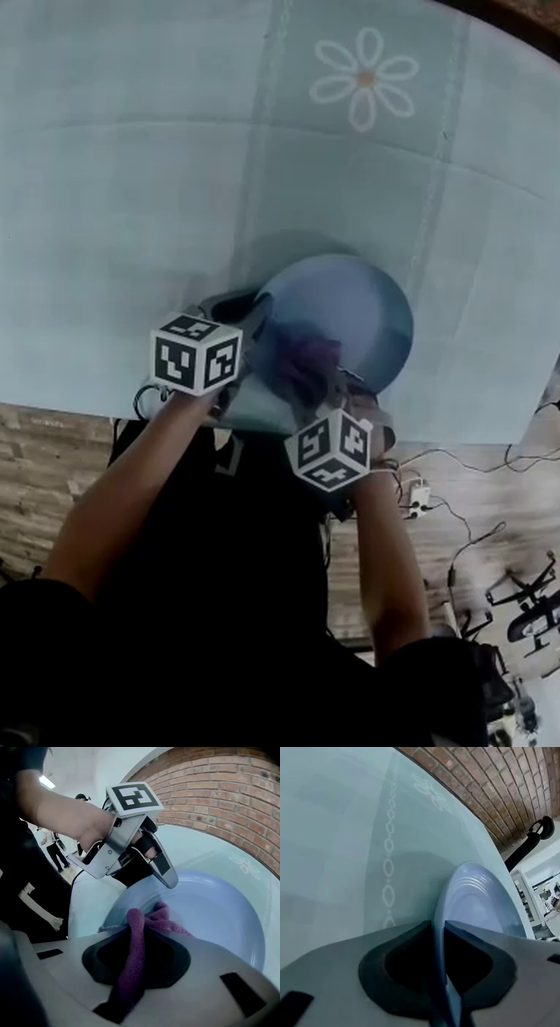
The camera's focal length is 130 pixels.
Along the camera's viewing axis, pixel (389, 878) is 4.7 inches out.
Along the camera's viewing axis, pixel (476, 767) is 14.1 inches out.
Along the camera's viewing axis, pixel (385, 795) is 6.2 inches out.
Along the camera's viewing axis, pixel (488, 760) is 12.7 inches out.
